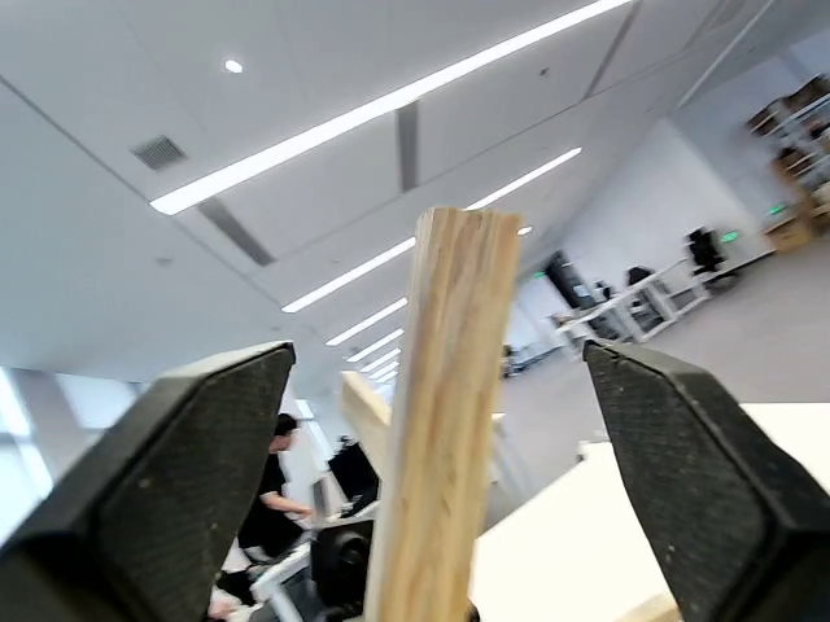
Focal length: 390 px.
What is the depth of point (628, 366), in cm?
8.1
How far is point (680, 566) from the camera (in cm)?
6.5
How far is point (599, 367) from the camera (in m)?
0.10
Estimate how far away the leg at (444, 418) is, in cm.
9.4
